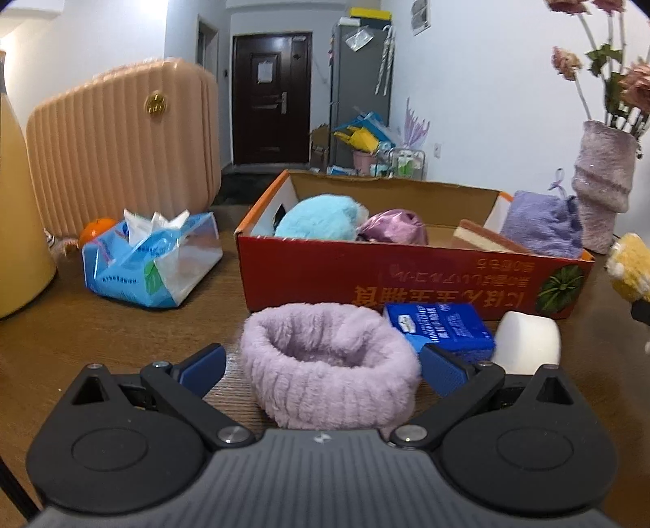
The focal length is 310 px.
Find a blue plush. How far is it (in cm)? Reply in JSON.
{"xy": [326, 217], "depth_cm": 24.1}
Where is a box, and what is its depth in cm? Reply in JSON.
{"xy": [280, 272], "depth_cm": 22.5}
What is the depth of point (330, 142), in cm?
279.8
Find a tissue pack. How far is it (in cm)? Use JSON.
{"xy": [157, 272], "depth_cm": 23.1}
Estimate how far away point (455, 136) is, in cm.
139.5
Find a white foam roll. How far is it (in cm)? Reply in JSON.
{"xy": [527, 341], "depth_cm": 14.2}
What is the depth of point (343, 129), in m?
2.54
